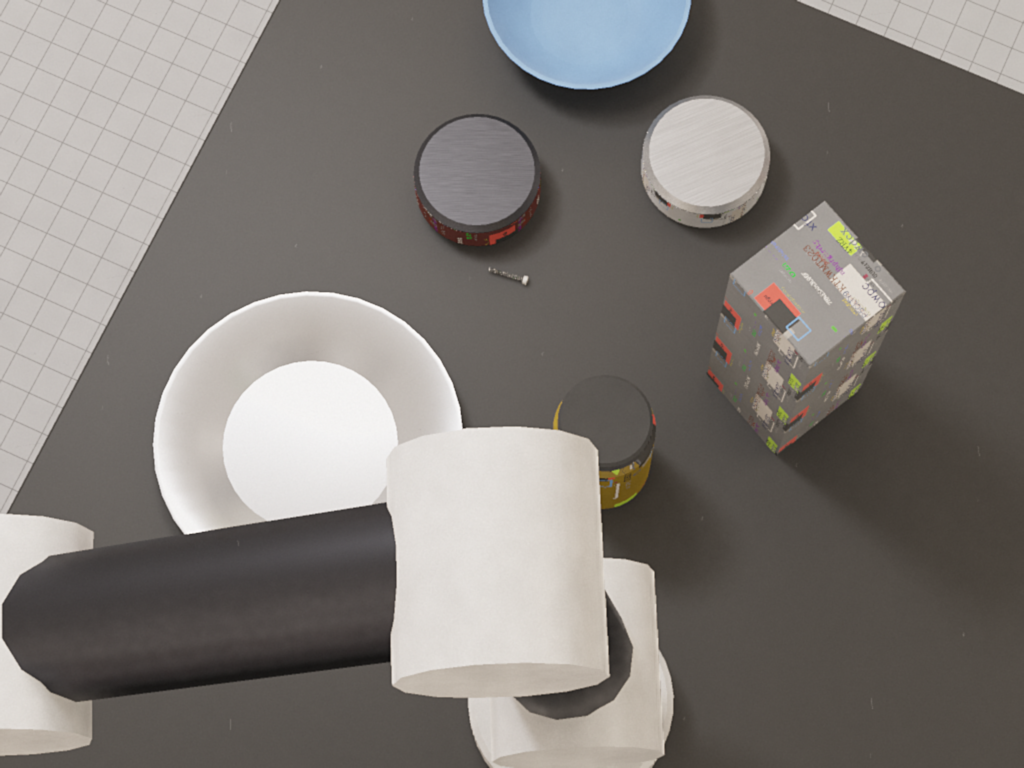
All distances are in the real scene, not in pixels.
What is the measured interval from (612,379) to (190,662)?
0.428m

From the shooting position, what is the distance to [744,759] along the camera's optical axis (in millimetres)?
1528

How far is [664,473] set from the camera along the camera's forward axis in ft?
5.185

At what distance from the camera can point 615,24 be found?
166.5 centimetres

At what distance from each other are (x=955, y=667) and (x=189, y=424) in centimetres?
52.1

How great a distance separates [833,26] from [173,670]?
75.3 cm

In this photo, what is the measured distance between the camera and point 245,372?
5.233 ft

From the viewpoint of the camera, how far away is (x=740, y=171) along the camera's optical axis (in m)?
1.601

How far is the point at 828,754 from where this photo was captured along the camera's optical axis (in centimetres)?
152.9

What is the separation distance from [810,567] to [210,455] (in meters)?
0.399

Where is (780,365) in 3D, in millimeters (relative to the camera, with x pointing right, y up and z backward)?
(160, 11, -1434)

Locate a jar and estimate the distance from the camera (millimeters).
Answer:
(612,432), 1475 millimeters

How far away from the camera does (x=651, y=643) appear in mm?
1365

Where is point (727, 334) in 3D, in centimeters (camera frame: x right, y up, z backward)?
(13.3, 3.1, -148.9)

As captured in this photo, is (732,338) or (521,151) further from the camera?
(521,151)

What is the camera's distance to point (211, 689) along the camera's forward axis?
1544 mm

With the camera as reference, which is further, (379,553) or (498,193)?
(498,193)

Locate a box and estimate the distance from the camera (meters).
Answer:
[801,327], 1.389 meters

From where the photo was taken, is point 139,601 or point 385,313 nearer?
point 139,601
